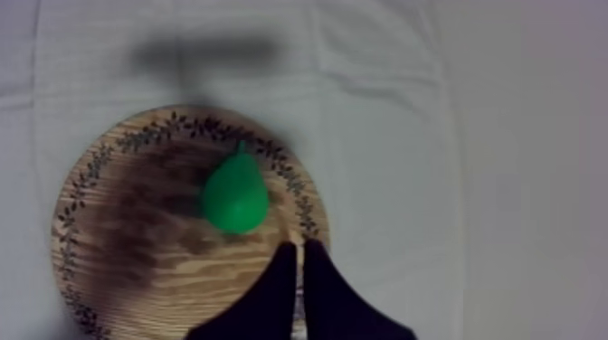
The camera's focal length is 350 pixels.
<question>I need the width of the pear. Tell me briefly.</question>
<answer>Something like 64 millimetres.</answer>
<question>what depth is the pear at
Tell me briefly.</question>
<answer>That's 308 millimetres.</answer>
